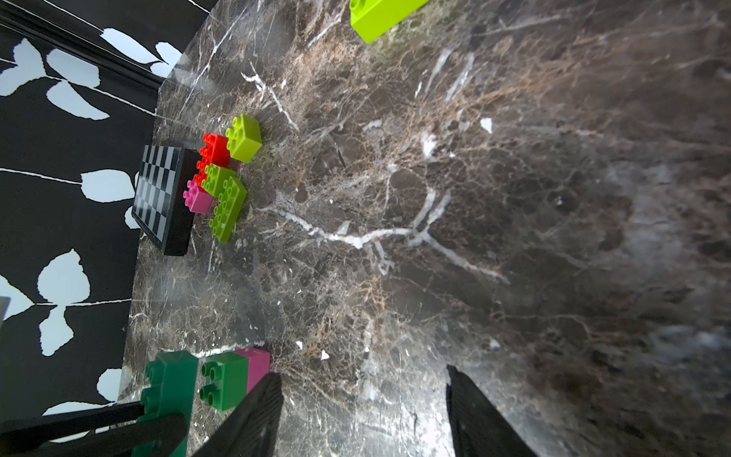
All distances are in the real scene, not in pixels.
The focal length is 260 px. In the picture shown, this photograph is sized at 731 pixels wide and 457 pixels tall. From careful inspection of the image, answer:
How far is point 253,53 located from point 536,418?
39.8cm

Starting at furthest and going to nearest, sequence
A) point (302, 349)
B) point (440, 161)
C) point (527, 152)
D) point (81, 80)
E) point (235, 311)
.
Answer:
point (81, 80)
point (235, 311)
point (302, 349)
point (440, 161)
point (527, 152)

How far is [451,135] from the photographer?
14.0 cm

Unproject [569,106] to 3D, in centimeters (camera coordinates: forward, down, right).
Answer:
(10.9, -4.7, 8.5)

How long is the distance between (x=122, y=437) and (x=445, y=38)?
27.6cm

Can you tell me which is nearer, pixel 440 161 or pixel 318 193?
pixel 440 161

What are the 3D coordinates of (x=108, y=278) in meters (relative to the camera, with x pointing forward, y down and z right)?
(0.570, 0.106, -0.582)

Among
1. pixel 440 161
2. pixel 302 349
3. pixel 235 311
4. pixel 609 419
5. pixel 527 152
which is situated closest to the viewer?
pixel 609 419

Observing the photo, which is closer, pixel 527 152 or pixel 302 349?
pixel 527 152

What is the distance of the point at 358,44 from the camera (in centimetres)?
19.7

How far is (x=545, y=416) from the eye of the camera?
100mm

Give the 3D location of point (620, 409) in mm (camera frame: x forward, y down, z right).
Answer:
(88, 58, 88)

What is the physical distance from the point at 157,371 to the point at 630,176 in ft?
0.865

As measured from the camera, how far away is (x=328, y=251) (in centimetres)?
18.8

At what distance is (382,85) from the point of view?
0.176 meters

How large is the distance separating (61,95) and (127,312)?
455 millimetres

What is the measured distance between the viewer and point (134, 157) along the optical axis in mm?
618

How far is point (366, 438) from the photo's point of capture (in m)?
0.148

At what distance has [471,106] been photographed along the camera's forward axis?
13.6 cm

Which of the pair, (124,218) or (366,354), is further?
(124,218)

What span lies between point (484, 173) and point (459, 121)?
3.1 centimetres

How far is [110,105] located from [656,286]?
0.901 m

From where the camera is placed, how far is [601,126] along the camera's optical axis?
0.102 metres
